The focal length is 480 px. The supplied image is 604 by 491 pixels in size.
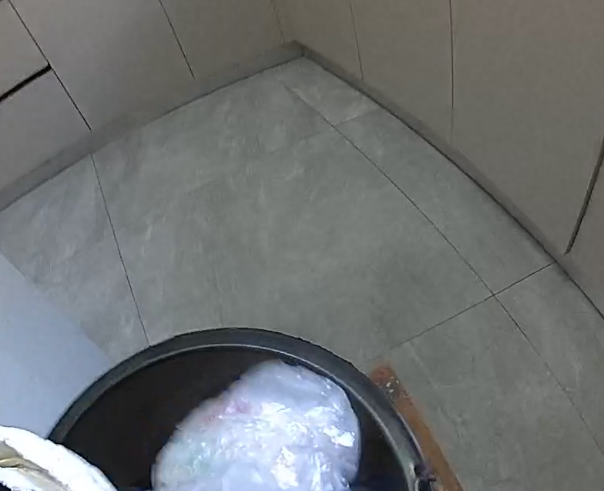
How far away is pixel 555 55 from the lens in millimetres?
736

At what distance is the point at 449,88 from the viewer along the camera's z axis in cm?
112.0

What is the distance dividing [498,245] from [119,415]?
1053 mm

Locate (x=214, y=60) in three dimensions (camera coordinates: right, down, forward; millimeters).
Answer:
(-311, -746, 1749)

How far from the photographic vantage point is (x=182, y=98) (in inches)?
70.70

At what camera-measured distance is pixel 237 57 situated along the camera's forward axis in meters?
1.78

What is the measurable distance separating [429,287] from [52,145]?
145.0 centimetres

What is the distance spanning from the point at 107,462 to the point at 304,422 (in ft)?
0.80

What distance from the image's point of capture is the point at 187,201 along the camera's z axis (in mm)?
1419

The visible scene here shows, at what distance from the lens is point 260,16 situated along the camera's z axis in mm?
1700

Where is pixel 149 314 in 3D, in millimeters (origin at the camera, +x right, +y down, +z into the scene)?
(-390, 168, 1162)

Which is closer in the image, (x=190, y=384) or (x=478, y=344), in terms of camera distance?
(x=190, y=384)

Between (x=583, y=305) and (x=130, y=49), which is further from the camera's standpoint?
(x=130, y=49)

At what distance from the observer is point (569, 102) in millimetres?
765

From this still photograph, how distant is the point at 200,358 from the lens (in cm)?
28.0

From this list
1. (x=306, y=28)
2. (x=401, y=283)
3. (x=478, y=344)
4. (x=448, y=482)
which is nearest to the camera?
(x=448, y=482)

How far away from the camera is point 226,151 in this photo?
1547mm

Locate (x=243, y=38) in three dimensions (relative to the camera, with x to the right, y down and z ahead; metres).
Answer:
(-0.199, -0.830, 1.735)

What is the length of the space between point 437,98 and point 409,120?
0.21 metres

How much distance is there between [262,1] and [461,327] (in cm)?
138.7

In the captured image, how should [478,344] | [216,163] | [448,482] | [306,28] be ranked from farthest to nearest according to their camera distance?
[306,28]
[216,163]
[478,344]
[448,482]

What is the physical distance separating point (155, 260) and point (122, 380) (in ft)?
3.46
